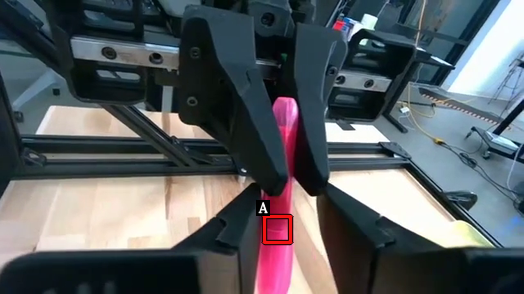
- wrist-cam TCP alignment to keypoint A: left: 0.6cm, then down: 1.1cm
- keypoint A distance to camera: 10.3cm
